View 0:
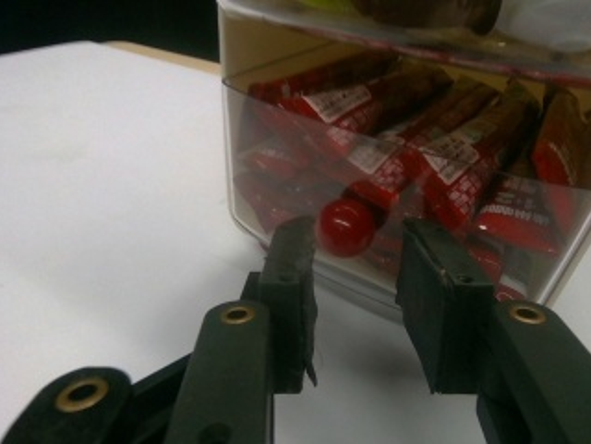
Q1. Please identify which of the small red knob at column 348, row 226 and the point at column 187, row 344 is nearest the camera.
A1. the small red knob at column 348, row 226

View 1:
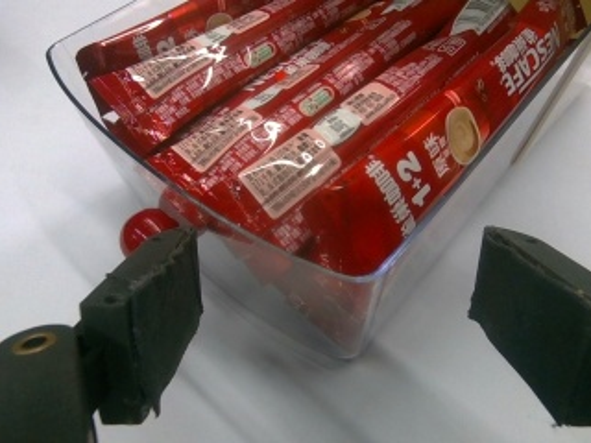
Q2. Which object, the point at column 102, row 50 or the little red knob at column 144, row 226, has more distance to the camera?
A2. the point at column 102, row 50

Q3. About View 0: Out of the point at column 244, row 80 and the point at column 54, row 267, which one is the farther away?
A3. the point at column 54, row 267

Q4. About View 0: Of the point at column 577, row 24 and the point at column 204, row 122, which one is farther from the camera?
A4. the point at column 204, row 122

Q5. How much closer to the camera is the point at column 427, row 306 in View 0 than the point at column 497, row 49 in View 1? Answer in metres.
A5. 0.040m

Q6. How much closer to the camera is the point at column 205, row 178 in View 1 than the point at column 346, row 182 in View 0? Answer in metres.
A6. 0.022m

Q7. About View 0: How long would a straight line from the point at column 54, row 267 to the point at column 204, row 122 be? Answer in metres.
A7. 0.162m

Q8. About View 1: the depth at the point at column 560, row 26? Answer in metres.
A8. 0.129m

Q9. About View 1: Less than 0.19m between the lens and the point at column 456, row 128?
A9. yep

